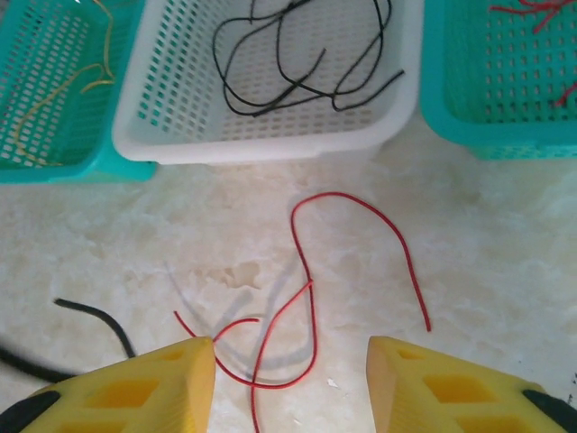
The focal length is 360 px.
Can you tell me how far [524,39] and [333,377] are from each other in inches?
13.28

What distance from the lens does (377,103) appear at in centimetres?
34.1

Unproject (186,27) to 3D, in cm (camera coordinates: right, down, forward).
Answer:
(-11.3, -21.2, 38.7)

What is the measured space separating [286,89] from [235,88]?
0.226 ft

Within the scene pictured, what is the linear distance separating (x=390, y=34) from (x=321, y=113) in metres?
0.101

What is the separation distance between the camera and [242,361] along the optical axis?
1.070 feet

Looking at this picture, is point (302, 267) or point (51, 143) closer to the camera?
point (302, 267)

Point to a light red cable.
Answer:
(362, 203)

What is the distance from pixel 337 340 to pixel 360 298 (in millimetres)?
41

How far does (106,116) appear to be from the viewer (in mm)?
333

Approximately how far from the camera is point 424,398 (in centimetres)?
6.2

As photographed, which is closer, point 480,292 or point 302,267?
point 480,292

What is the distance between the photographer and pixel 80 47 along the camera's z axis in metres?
0.545

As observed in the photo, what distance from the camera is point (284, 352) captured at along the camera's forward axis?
315 millimetres

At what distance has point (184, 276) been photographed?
37.7 centimetres

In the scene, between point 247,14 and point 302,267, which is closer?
point 302,267

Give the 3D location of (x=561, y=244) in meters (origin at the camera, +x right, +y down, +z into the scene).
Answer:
(0.203, 0.018, 0.261)

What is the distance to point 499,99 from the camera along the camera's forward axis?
11.94 inches
